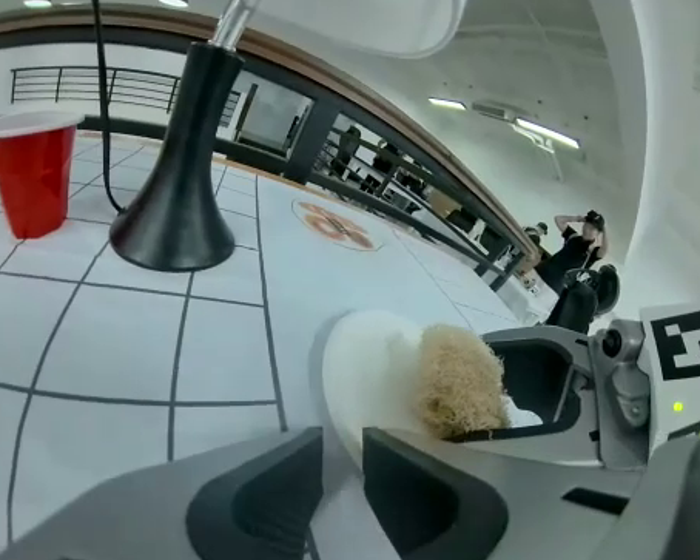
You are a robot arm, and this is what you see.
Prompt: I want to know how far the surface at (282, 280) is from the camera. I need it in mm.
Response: 186 millimetres

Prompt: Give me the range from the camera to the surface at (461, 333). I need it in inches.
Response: 6.4 inches

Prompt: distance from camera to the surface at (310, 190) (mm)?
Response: 449 millimetres

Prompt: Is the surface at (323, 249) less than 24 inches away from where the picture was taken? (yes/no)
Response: Yes

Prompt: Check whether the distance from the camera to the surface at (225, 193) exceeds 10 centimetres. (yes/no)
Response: Yes

